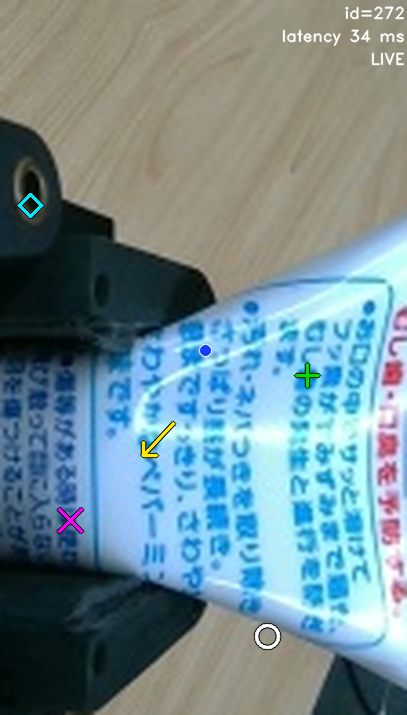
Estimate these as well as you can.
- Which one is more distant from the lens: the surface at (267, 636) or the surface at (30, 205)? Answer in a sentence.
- Out of the surface at (267, 636) and the surface at (30, 205), the one further from the camera is the surface at (267, 636).
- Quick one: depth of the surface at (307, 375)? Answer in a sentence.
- In camera coordinates, the surface at (307, 375) has a depth of 90 millimetres.
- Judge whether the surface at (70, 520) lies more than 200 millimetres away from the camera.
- no
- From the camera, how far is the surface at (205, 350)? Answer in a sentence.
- By my estimate, the surface at (205, 350) is 90 millimetres from the camera.
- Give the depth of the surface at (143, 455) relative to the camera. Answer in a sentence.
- The z-distance from the camera to the surface at (143, 455) is 88 millimetres.
